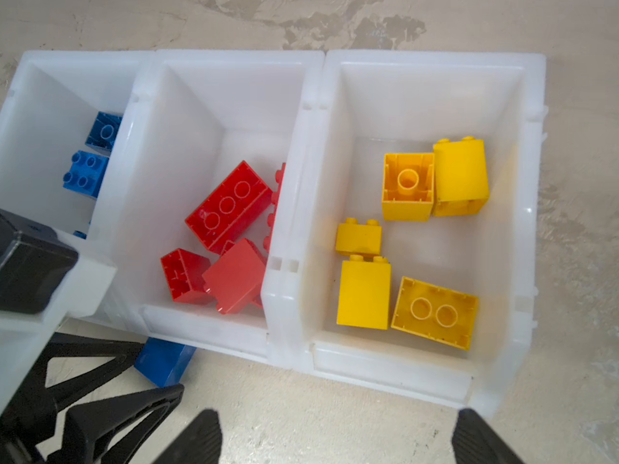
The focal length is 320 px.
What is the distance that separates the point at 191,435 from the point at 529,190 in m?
0.166

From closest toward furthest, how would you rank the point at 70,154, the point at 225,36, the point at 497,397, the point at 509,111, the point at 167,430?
1. the point at 497,397
2. the point at 509,111
3. the point at 167,430
4. the point at 70,154
5. the point at 225,36

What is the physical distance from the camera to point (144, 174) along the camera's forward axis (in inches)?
8.83

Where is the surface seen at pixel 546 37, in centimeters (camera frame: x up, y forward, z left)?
(14.3, 24.6, -18.8)

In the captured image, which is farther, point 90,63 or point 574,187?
point 90,63

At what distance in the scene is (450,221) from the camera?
22.9 cm

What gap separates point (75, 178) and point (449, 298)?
11.77 inches

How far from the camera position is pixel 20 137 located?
0.882 ft

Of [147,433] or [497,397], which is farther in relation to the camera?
[147,433]

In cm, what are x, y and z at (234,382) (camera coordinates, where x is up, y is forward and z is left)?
(-10.8, 25.0, 5.6)

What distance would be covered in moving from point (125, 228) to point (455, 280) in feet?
0.720

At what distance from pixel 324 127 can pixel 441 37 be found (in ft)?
0.540

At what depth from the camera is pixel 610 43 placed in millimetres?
231

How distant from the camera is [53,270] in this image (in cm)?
15.2

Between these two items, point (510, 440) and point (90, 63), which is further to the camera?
point (90, 63)

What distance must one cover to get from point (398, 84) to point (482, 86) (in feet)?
0.156

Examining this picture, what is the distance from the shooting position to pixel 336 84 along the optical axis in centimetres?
19.3

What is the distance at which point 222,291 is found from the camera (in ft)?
0.740

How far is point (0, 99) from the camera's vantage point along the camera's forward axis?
40.5cm

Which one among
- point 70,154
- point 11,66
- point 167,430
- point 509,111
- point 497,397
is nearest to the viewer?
point 497,397

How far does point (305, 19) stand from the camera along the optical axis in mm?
316

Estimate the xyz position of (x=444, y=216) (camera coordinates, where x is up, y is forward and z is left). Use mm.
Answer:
(11, 230, -99)

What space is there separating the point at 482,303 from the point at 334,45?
0.793 feet
